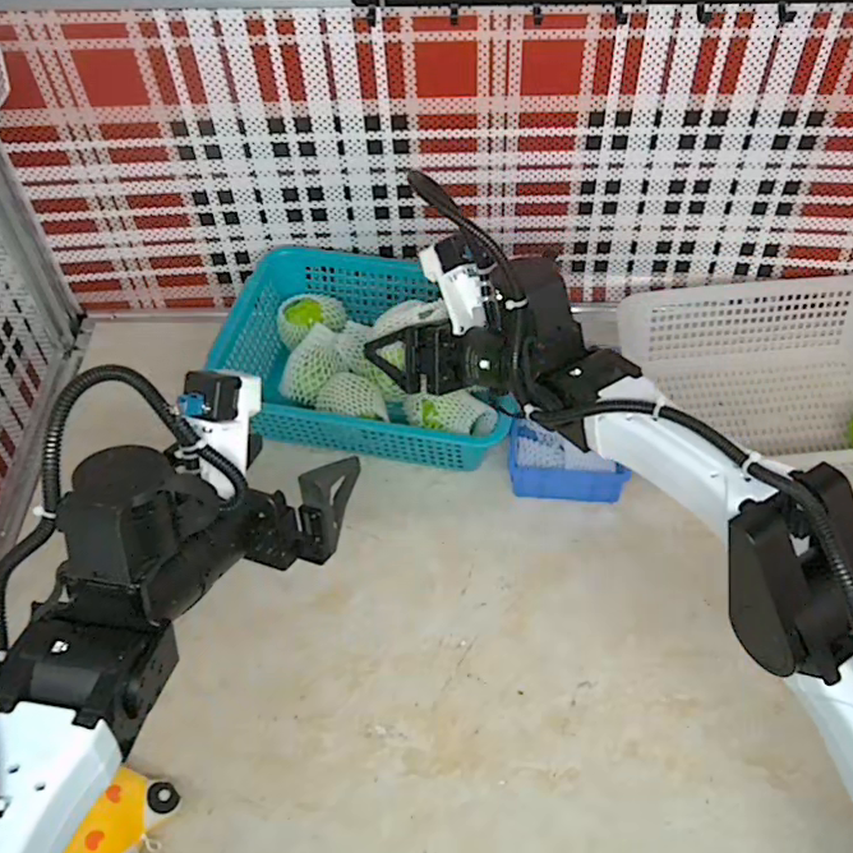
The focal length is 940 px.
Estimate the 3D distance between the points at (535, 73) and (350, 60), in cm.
20.0
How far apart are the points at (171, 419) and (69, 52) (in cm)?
57.9
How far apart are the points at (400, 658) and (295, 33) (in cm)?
65.0
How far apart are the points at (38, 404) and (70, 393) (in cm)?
74.6
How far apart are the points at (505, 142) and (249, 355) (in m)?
0.392
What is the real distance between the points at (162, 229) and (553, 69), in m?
0.523
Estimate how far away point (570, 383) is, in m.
0.779
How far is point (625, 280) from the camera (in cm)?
127.6
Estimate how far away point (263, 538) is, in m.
0.668
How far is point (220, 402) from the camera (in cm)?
62.5
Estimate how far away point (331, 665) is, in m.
0.932
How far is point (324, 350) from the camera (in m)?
1.095
